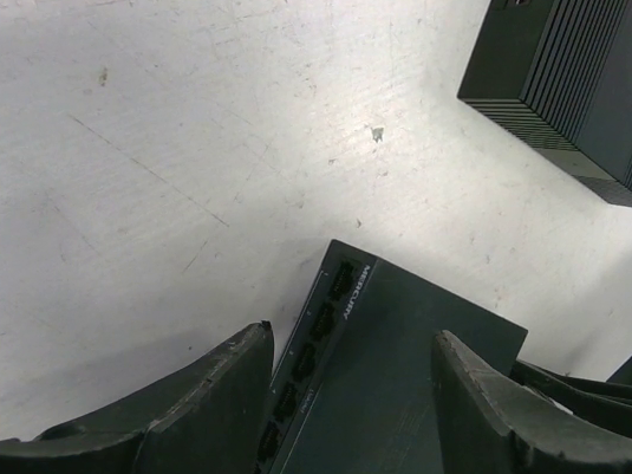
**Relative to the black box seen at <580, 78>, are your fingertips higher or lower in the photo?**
lower

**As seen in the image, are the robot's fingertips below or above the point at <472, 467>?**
above

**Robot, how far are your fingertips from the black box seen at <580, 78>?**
5.2 inches

